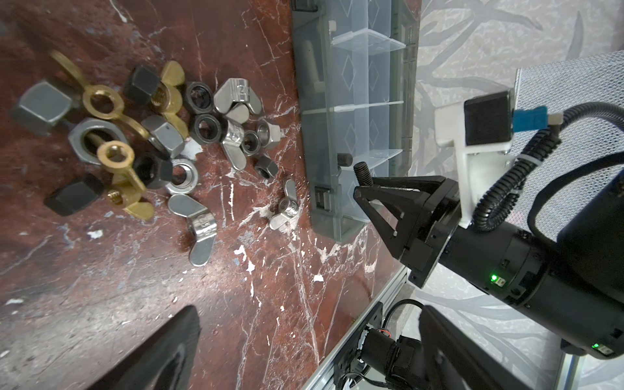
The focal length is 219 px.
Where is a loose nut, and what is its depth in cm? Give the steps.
Location: (162, 135)
Opposite edges: (152, 144), (173, 126)
Size in pixels = sqrt((173 - 152)^2 + (144 - 126)^2) = 28 px
Actual size: about 1.6 cm
Depth = focal length * actual size / size in pixels = 219 * 1.6 / 28 = 12.5 cm
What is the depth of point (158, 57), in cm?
14.8
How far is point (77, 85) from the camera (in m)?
0.114
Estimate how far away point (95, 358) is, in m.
0.141
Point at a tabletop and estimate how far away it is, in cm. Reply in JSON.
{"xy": [101, 286], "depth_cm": 13.9}
